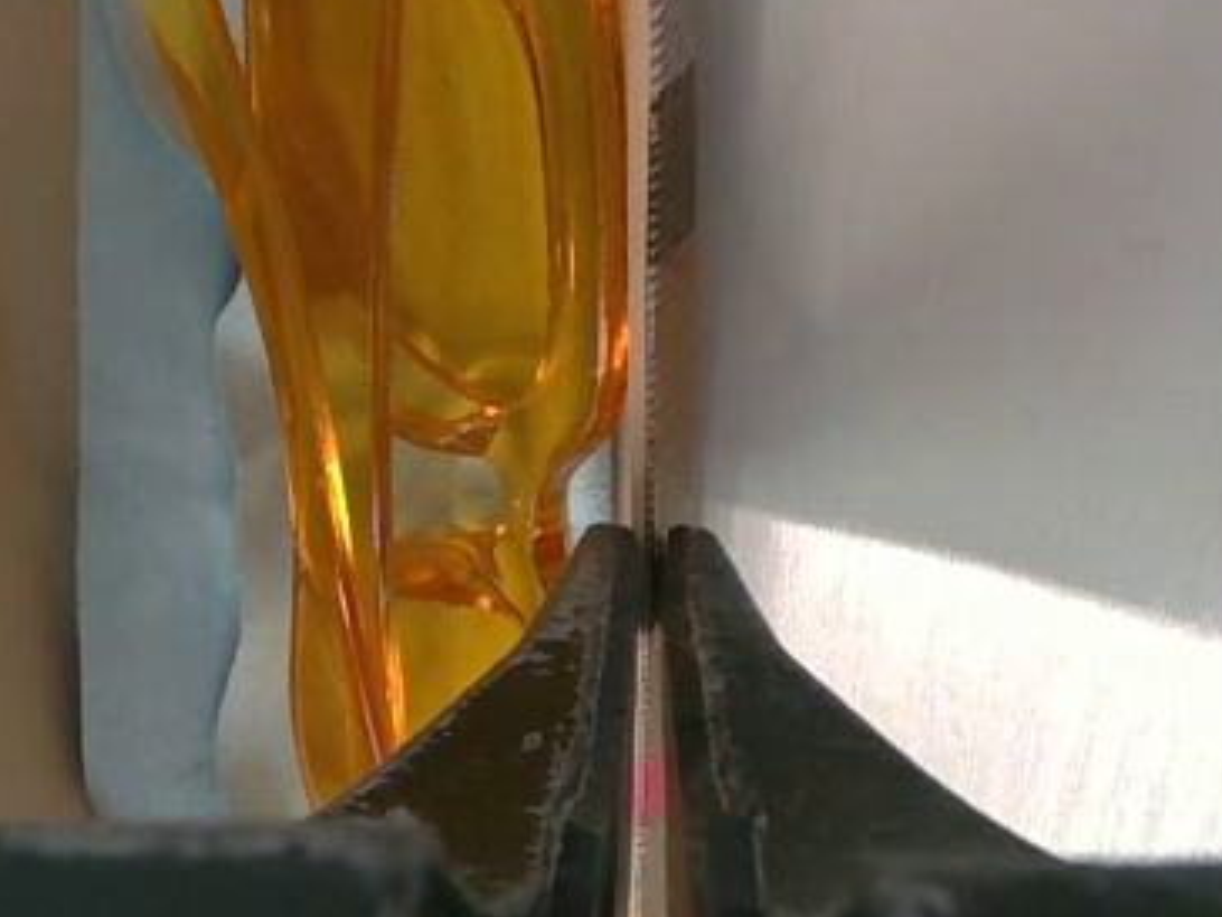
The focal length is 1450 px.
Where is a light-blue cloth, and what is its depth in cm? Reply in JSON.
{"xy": [156, 253], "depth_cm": 13.6}
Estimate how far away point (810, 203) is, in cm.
13.9
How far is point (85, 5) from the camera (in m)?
0.13
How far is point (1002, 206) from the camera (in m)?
0.13
